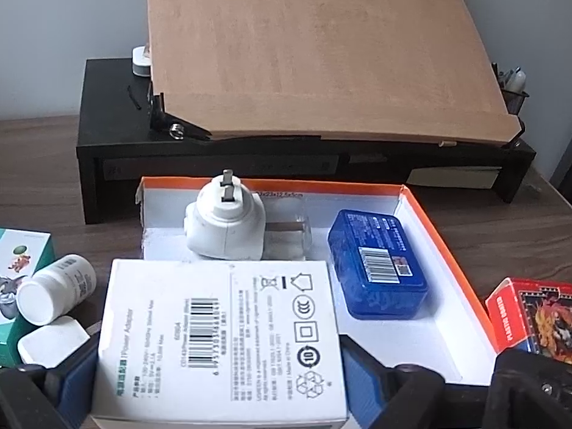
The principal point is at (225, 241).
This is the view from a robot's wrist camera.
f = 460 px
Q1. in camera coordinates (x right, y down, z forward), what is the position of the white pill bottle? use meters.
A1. -0.104, 0.032, 0.253

